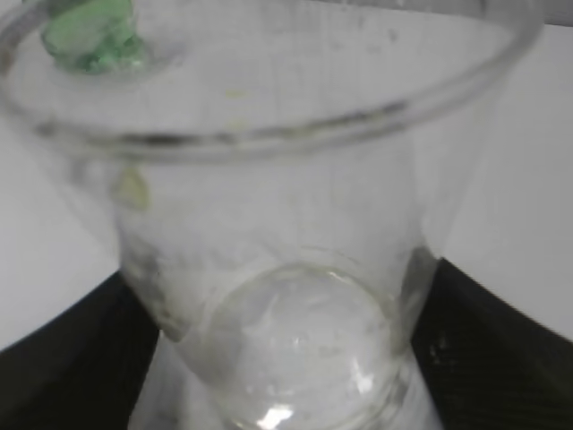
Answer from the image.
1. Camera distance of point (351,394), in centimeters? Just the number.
11.1
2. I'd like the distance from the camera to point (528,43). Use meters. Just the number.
0.249
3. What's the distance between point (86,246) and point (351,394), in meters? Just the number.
0.104
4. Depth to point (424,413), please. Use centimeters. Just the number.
10.6
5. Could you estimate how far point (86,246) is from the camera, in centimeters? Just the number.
15.7
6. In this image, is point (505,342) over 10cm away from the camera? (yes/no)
No
